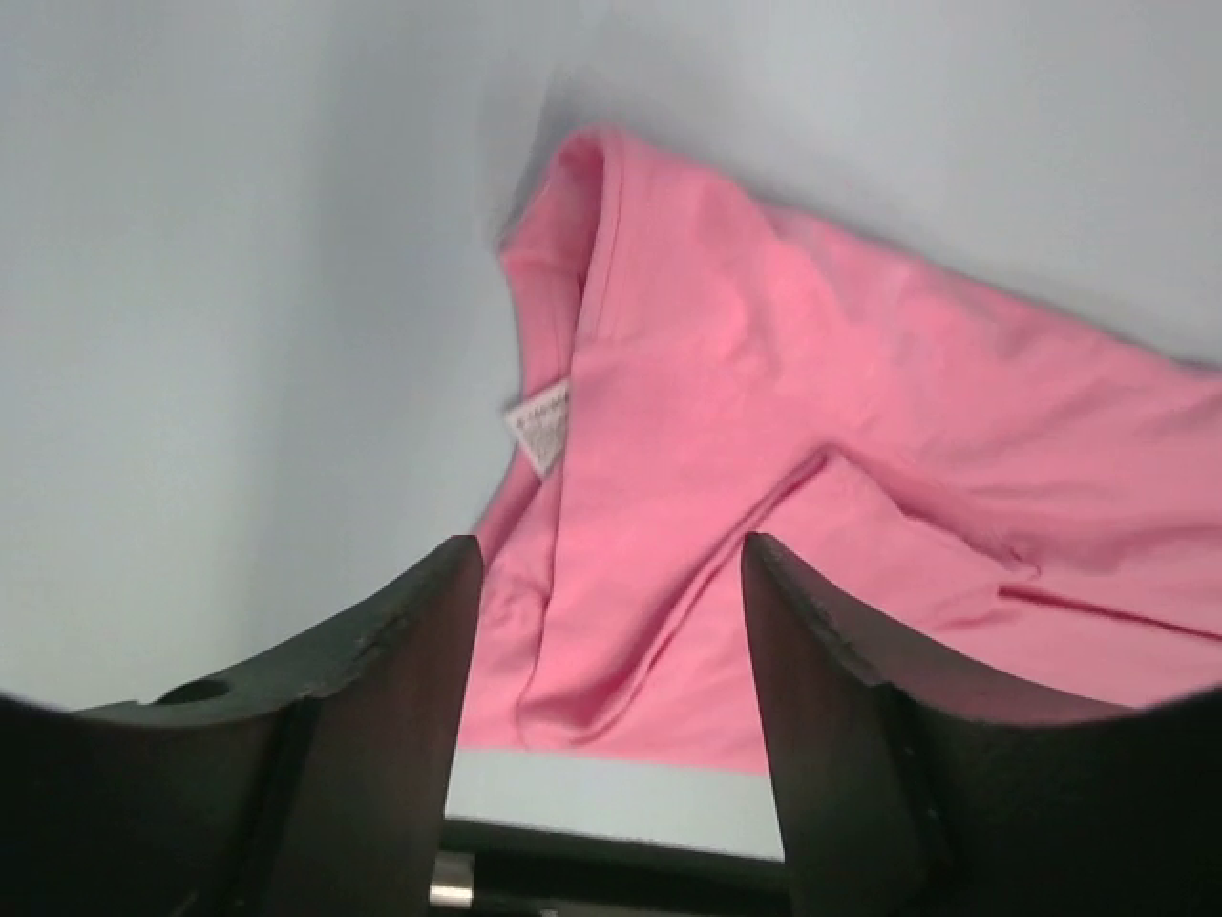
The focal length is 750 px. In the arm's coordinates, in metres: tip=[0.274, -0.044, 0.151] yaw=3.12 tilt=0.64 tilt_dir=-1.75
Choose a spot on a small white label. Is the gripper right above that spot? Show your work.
Small white label: at (537, 421)
Where the gripper would land: (572, 426)
Gap right in the image: about -0.013 m
Gap up in the image: about 0.002 m
Image right, in the arm's axes = (cos(yaw), sin(yaw)) = (cos(3.12), sin(3.12)) = (-1.000, 0.022)
Image up, in the arm's axes = (-sin(yaw), cos(yaw)) = (-0.022, -1.000)
Move = gap right * image right + gap up * image up = -0.013 * (-1.000, 0.022) + 0.002 * (-0.022, -1.000) = (0.013, -0.002) m
Target = tip + move = (0.274, -0.044) + (0.013, -0.002) = (0.287, -0.046) m
Length of the move = sqrt(0.013^2 + (-0.002)^2) = 0.013 m
Lined up (within 0.02 m)? 0.013 < 0.02, so yes
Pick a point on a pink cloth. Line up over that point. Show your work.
Pink cloth: at (986, 467)
Where the gripper would land: (572, 426)
Gap right in the image: about 0.162 m
Gap up in the image: about -0.020 m
Image right, in the arm's axes = (cos(yaw), sin(yaw)) = (cos(3.12), sin(3.12)) = (-1.000, 0.022)
Image up, in the arm's axes = (-sin(yaw), cos(yaw)) = (-0.022, -1.000)
Move = gap right * image right + gap up * image up = 0.162 * (-1.000, 0.022) + (-0.020) * (-0.022, -1.000) = (-0.162, 0.024) m
Target = tip + move = (0.274, -0.044) + (-0.162, 0.024) = (0.112, -0.020) m
Length of the move = sqrt((-0.162)^2 + 0.024^2) = 0.164 m
Lined up to begin with (within 0.02 m)? 0.164 >= 0.02, so no
